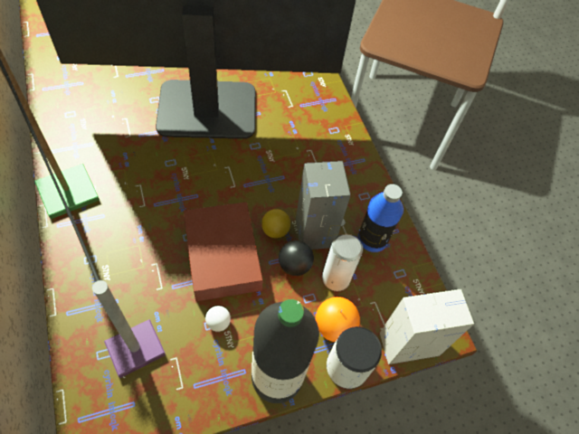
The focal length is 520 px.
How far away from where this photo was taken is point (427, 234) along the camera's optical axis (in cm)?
193.7

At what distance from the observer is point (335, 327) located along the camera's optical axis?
885mm

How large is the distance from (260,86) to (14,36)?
681mm

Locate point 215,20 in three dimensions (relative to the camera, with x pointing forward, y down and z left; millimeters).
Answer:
(988, -373, 140)

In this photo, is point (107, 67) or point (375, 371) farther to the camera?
point (107, 67)

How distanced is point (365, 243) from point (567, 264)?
1253 millimetres

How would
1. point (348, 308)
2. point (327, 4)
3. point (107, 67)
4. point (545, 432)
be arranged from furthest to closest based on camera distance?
point (545, 432)
point (107, 67)
point (327, 4)
point (348, 308)

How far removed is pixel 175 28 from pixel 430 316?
702 millimetres

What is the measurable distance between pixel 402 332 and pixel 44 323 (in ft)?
2.29

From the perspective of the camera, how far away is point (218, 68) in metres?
1.09

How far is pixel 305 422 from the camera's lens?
1560 millimetres

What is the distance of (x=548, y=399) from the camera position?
1652 mm

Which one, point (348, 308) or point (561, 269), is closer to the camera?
point (348, 308)

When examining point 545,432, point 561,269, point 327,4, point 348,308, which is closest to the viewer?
point 348,308

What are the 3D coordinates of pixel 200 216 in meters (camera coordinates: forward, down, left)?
(0.998, -0.001, 0.170)

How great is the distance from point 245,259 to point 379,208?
260 mm

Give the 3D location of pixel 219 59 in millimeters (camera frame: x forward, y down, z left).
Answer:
(1069, -324, 144)

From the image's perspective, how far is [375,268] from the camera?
102.0 centimetres

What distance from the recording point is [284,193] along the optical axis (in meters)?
1.09

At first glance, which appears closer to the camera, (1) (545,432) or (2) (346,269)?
(2) (346,269)

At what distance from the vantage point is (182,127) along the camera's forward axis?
1154 millimetres

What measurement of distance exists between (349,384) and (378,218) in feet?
0.96

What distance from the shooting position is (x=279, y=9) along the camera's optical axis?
0.97 meters
